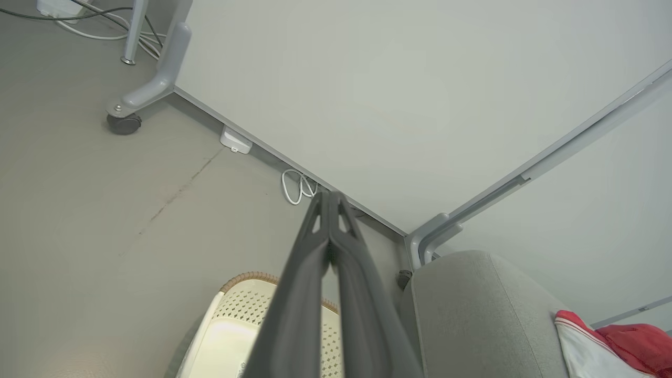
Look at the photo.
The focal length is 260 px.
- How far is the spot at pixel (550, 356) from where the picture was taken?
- The photo places the spot at pixel (550, 356) at a depth of 433 mm.
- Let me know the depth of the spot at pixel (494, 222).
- The z-distance from the camera to the spot at pixel (494, 222) is 904 mm.
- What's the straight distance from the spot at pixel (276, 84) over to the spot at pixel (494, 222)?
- The spot at pixel (276, 84) and the spot at pixel (494, 222) sit about 863 mm from each other.
